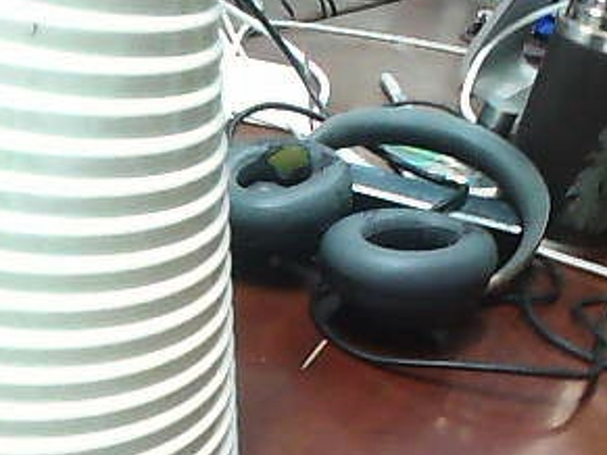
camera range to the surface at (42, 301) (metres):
0.239
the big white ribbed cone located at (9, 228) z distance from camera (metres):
0.231
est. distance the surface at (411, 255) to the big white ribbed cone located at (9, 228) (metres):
0.238
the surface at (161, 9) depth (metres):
0.241
